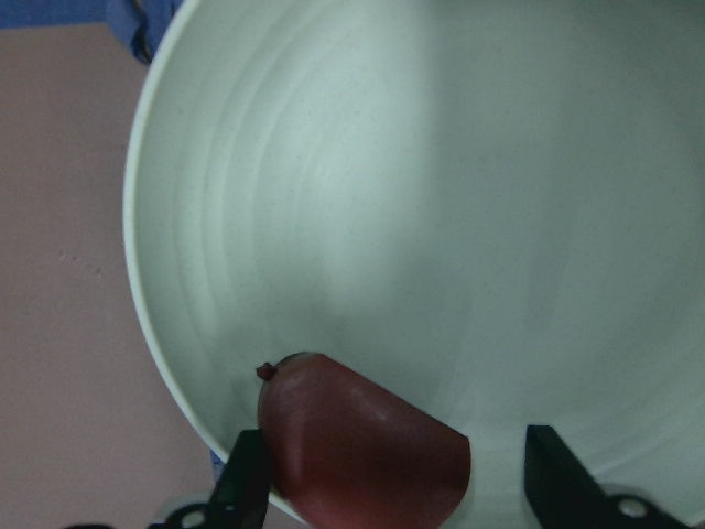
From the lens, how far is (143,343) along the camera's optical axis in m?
0.173

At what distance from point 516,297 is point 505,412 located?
0.040 metres

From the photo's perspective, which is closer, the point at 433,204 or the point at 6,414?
the point at 433,204

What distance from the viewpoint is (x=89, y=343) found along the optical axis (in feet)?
0.571

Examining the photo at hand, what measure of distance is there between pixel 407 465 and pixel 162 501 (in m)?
0.112

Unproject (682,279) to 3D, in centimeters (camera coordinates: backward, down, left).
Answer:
(-15.2, 0.4, -9.7)

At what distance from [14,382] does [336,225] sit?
130 millimetres

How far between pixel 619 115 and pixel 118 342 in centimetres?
17.0

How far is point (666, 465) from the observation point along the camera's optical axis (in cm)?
15.7

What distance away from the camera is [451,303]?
15.8 cm

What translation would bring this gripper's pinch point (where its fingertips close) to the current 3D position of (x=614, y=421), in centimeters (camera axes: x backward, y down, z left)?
(-0.2, -0.8, -7.0)

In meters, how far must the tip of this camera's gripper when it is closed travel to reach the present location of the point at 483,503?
0.036

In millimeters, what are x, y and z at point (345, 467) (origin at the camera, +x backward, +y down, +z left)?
(-129, 51, 3)

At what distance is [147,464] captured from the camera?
0.616 ft

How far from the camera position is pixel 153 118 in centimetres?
12.3

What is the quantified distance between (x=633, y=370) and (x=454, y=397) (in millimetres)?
56

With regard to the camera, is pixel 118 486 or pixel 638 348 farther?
pixel 118 486

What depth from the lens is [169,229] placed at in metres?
0.138

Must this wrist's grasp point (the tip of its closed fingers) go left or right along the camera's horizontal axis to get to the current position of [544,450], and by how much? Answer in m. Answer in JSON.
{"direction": "right", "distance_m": 0.038}

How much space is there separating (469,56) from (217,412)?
4.82 inches

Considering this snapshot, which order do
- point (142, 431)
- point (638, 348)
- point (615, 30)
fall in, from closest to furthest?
point (615, 30) → point (638, 348) → point (142, 431)

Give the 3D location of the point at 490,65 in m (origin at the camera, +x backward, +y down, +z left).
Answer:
(-0.138, -0.054, -0.036)

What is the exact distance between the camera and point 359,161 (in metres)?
0.147

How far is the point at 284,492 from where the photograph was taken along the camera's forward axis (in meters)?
0.134

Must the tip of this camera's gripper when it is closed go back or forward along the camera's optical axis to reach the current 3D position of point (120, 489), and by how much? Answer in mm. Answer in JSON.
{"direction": "forward", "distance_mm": 32}

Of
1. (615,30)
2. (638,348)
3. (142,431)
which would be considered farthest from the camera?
(142,431)

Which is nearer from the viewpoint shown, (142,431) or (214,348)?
(214,348)
